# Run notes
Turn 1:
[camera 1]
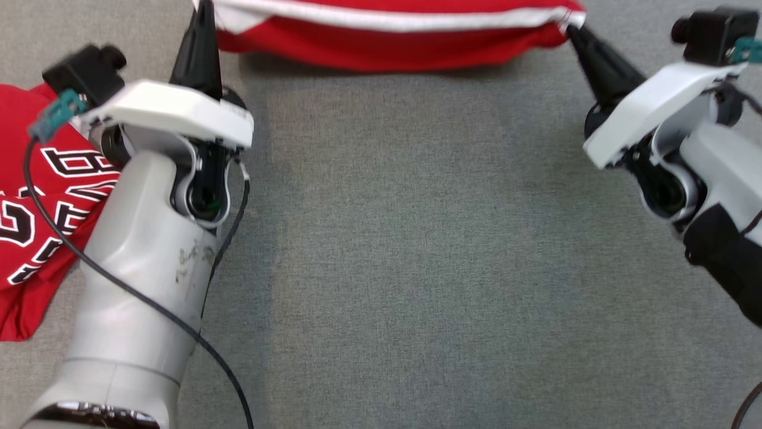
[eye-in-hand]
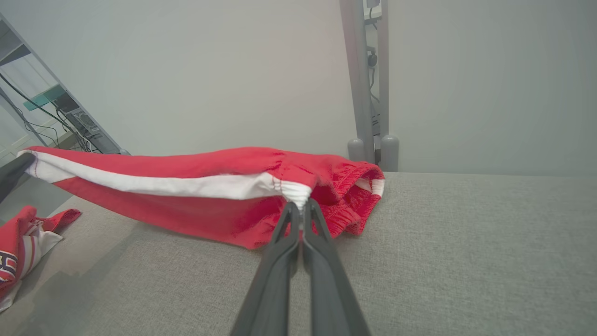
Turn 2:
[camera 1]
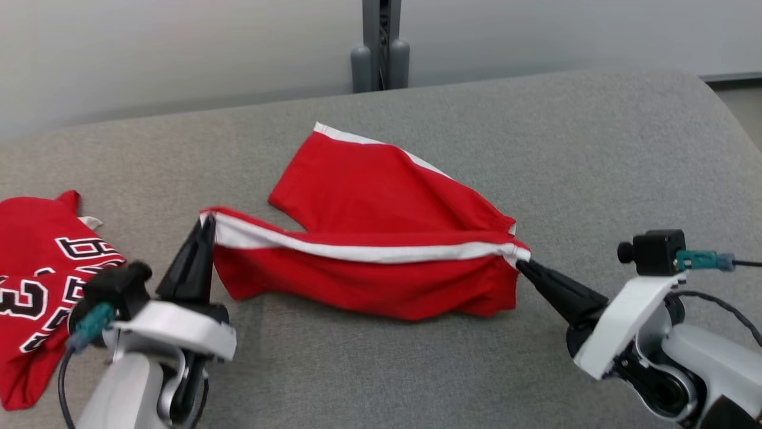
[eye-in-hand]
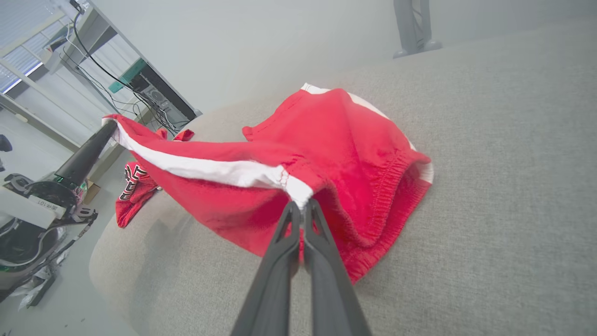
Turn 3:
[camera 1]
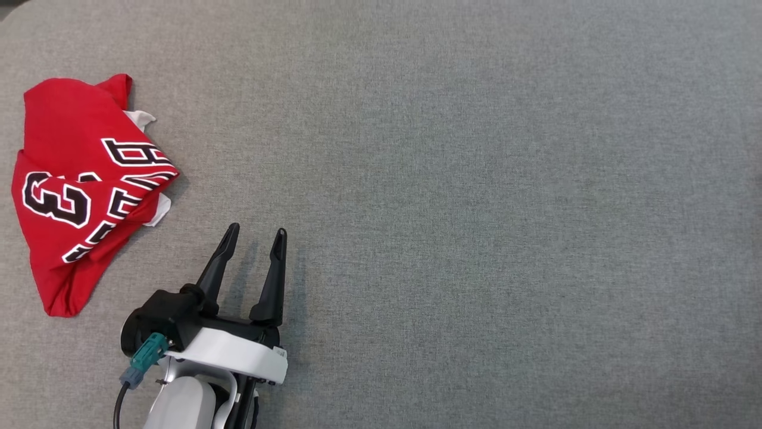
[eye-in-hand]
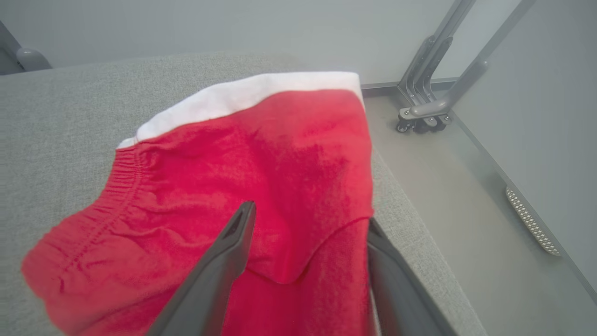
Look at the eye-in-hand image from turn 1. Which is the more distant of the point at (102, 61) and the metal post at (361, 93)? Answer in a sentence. Of the two, the point at (102, 61) and the metal post at (361, 93), the farther is the point at (102, 61).
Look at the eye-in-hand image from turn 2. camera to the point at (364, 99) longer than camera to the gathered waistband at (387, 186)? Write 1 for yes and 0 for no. 1
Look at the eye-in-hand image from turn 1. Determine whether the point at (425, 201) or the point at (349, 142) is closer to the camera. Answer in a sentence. Of the point at (425, 201) and the point at (349, 142), the lower depth value goes to the point at (425, 201).
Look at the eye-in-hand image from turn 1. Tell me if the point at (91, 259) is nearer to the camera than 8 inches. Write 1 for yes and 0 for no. 0
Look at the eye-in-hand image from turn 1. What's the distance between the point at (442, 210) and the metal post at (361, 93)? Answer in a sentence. The real-world distance between the point at (442, 210) and the metal post at (361, 93) is approximately 12.7 inches.
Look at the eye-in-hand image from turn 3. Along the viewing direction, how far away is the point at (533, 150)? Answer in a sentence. The point at (533, 150) has a depth from the camera of 20.2 inches.
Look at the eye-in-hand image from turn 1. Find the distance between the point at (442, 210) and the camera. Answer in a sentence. The point at (442, 210) appears at a camera distance of 8.1 inches.
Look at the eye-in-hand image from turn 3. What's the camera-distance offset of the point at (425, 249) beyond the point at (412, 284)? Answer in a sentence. The distance from the camera to the point at (425, 249) minus the distance to the point at (412, 284) comes out to 4.6 inches.
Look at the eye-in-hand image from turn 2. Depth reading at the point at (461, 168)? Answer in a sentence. The z-distance from the camera to the point at (461, 168) is 7.4 inches.
